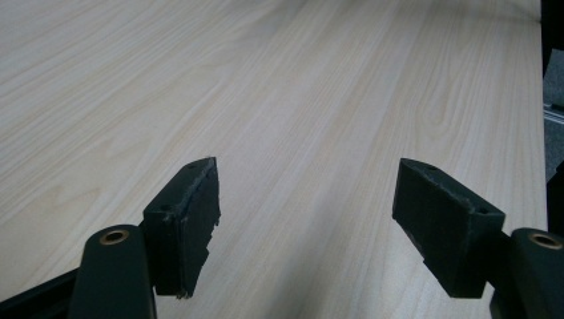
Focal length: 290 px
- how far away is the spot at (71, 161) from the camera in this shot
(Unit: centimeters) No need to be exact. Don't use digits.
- eighteen centimetres
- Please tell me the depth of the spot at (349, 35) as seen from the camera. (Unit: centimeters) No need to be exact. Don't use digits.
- twenty-six centimetres
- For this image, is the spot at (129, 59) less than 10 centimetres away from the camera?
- no
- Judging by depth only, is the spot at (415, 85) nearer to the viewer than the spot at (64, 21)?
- yes
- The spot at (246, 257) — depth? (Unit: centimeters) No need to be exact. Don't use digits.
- fifteen centimetres
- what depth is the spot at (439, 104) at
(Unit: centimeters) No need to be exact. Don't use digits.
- twenty-two centimetres
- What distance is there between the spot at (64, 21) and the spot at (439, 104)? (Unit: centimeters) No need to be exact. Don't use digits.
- thirty-four centimetres
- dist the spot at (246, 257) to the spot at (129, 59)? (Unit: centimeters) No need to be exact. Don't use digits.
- nineteen centimetres
